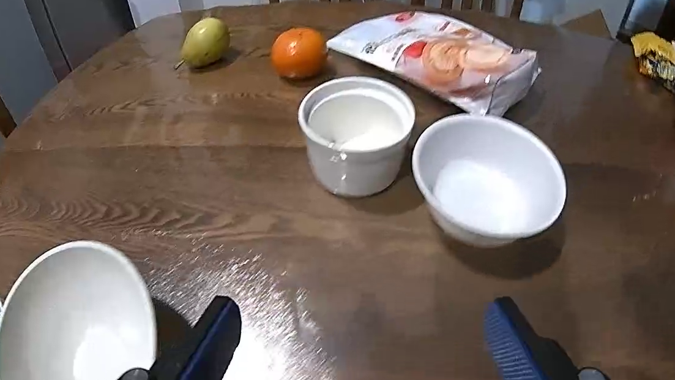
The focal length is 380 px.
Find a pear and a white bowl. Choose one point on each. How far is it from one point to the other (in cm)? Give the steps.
Pear: at (207, 41), depth ≈ 38.5 cm
White bowl: at (357, 121), depth ≈ 30.4 cm
Difference in the image plane ≈ 21.9 cm
Depth difference = 38.5 - 30.4 = 8.1 cm
Straight-line distance = √(difference in the image plane² + depth difference²) = √(21.9² + 8.1²) = 23.3 cm
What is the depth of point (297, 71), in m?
0.376
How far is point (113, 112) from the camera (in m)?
0.368
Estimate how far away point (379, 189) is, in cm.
29.7
